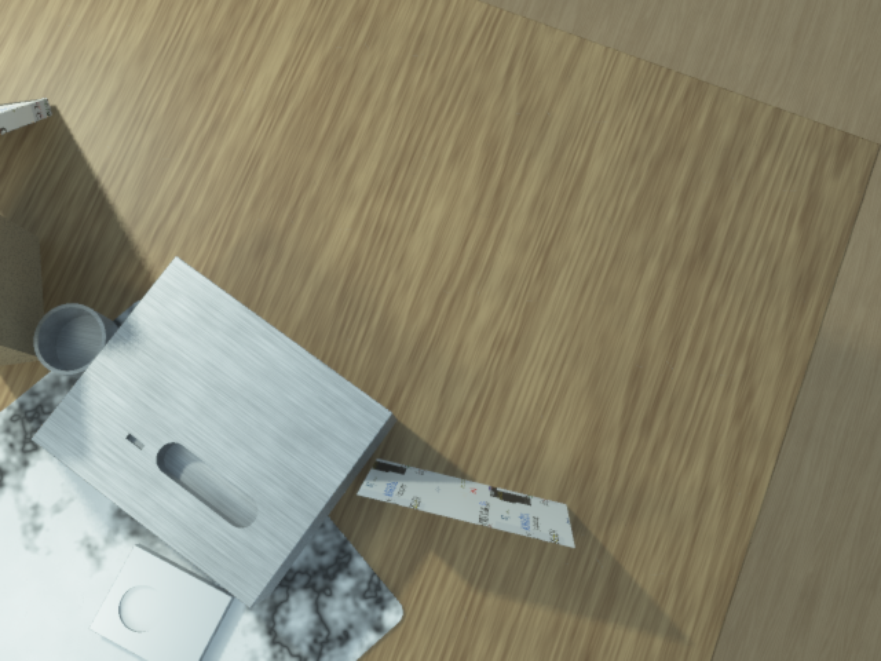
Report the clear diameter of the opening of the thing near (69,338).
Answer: 4.8 cm
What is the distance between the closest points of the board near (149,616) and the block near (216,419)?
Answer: 1.4 cm
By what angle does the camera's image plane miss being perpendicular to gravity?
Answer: 10°
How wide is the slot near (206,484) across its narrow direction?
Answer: 2.3 cm
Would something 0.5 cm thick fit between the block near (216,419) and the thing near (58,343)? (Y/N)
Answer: Y
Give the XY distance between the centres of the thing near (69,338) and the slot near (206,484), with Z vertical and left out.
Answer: 15.5 cm
